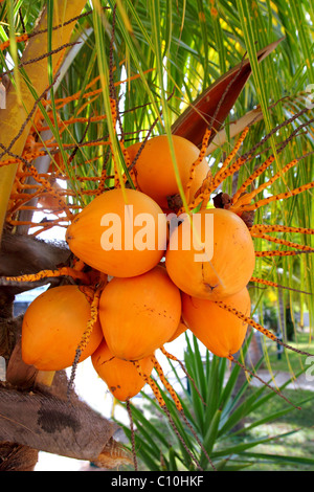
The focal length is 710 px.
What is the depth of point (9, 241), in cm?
186.2
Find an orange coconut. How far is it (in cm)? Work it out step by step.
Position in the image: (119, 233)
Edge pixels: (66, 238), (165, 229)
Apparent size = sqrt((165 - 66)^2 + (238 - 229)^2) = 99 px
Real size ≈ 20.0 cm
Depth = focal length * real size / apparent size = 710 * 20.0 / 99 = 143.4 cm
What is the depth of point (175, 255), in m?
1.422
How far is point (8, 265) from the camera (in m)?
1.838
